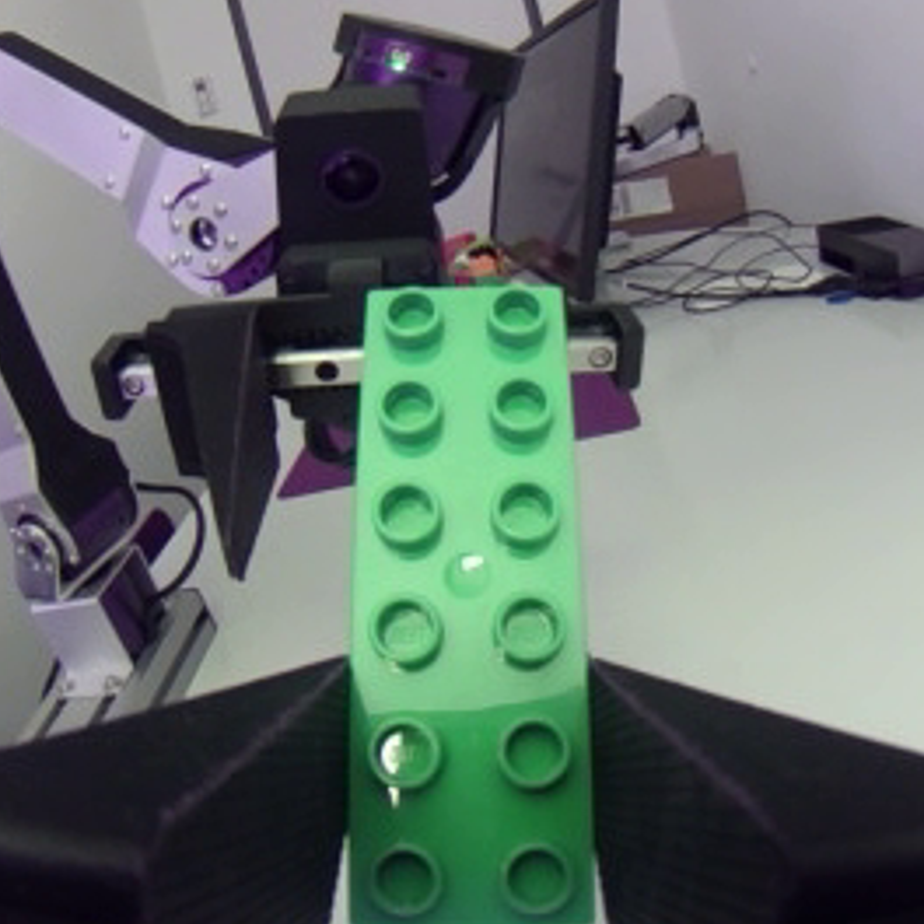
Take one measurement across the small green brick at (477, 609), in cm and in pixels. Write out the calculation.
Physical size ≈ 3.1 cm
Edge pixels: (355, 609), (582, 609)
Size in the image = 582 - 355 = 227 px
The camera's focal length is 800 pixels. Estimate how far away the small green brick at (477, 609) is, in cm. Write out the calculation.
Depth = focal length · physical size / size in the image = 800 · 3.1 / 227 = 10.9 cm
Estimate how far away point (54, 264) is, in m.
1.79
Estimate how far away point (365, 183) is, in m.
0.23
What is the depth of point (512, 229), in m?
1.29
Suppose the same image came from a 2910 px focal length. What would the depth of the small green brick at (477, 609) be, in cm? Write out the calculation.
Depth = focal length · physical size / size in the image = 2910 · 3.1 / 227 = 39.7 cm
